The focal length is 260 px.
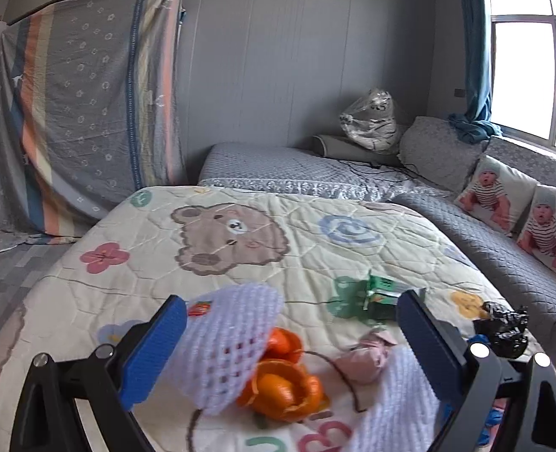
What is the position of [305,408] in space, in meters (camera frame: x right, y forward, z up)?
(0.019, 0.160, -0.136)

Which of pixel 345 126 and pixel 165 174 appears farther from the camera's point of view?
pixel 345 126

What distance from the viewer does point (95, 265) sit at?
0.310 m

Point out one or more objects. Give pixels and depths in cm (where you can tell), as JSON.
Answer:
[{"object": "white foam fruit net", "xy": [227, 342]}, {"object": "orange peel", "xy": [282, 389], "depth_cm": 17.1}, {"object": "crumpled pink wrapper", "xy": [366, 358], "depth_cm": 19.4}]

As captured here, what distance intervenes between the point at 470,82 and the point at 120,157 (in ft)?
7.931

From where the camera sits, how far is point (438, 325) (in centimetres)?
7.4

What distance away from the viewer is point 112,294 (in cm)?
27.0

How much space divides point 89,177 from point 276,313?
5.388 feet

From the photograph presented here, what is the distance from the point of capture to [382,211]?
56.3 centimetres

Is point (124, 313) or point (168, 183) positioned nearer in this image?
point (124, 313)

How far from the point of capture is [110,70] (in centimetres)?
107.3

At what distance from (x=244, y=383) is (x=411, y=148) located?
7.062 ft

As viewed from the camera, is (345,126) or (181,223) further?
(345,126)

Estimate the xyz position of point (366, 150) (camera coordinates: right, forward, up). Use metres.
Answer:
(0.670, 1.852, 0.575)

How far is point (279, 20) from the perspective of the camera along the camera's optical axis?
5.118 feet

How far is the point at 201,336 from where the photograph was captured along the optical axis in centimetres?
16.5

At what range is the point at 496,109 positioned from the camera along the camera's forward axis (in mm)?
1416

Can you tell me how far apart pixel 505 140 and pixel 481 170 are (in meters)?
0.342
